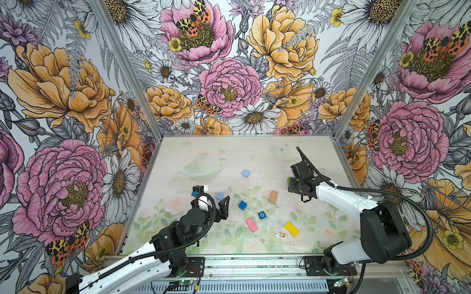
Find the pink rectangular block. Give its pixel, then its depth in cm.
(250, 222), 86.4 cm
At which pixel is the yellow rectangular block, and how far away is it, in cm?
(288, 224), 85.8 cm
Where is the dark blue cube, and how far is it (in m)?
(242, 205), 0.913 m
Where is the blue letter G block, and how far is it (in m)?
(261, 214), 0.883 m
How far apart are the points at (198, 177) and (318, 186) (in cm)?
64.6
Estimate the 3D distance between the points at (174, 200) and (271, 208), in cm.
49.0
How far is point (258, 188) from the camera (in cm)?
98.7
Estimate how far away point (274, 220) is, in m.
0.883
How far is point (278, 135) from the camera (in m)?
1.290
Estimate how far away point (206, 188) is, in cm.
65.6
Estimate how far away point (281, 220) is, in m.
0.878
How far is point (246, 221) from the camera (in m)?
0.868
